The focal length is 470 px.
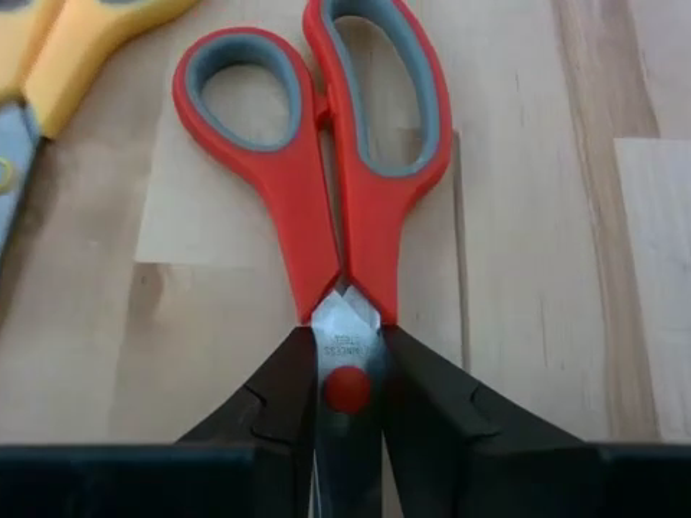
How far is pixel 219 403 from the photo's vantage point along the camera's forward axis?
10.7 centimetres

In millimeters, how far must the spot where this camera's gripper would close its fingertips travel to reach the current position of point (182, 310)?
42

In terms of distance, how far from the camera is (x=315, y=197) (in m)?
0.11

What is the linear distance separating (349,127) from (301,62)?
0.084ft

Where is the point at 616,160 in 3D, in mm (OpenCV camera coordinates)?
(74, -27, 133)

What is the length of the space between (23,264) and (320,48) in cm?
9.7

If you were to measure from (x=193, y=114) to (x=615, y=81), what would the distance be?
12.0 cm

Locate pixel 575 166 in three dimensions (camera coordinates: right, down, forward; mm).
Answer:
(62, -25, 132)

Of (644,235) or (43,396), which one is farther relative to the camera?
(644,235)

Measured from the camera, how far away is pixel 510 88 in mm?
139

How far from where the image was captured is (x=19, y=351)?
4.24 inches

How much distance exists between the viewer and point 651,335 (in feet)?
0.39

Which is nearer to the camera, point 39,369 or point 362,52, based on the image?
point 39,369

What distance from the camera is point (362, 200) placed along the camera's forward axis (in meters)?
0.11

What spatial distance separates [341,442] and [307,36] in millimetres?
104

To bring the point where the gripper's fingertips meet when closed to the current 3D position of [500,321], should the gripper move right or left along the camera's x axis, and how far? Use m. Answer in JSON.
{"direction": "right", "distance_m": 0.037}

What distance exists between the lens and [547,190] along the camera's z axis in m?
0.13

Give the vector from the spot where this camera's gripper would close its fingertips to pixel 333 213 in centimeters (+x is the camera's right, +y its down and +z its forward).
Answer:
(-0.4, -3.1, 0.6)

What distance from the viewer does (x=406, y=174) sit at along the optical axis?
0.373 feet

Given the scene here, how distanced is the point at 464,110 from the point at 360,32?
3.9 centimetres

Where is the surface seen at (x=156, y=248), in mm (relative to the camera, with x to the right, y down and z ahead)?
(-50, -3, 118)

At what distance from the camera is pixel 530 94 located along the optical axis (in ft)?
0.45

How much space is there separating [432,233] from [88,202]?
93 millimetres

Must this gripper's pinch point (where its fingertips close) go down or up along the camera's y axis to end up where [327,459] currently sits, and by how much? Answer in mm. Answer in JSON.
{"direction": "down", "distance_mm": 19}
